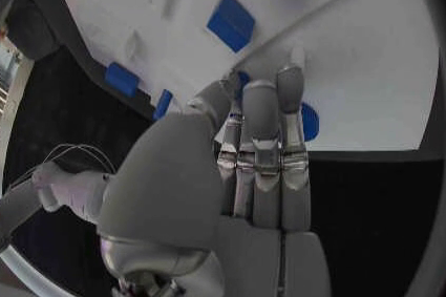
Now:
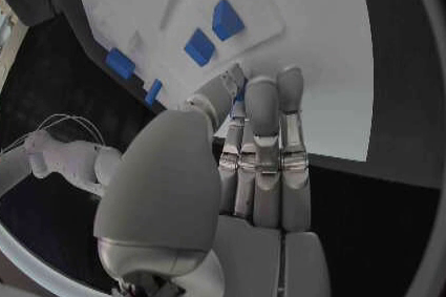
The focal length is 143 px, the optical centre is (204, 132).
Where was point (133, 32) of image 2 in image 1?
[131, 32]
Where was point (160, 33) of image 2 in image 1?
[165, 21]
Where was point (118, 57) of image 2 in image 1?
[117, 71]
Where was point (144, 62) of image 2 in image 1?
[148, 71]
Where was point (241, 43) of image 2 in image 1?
[300, 5]
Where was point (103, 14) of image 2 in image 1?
[93, 19]
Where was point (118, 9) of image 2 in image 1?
[108, 5]
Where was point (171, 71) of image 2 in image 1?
[184, 76]
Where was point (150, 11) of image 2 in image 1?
out of view
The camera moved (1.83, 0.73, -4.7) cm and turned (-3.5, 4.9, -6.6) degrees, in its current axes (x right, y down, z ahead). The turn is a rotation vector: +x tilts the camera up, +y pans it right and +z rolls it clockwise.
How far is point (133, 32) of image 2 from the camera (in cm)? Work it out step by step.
Same point in image 1: (131, 32)
Lens distortion: too large to triangulate
Depth ~ 15.7 cm
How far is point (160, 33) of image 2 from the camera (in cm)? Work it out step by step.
Same point in image 1: (165, 21)
Lens distortion: too large to triangulate
Depth ~ 13.8 cm
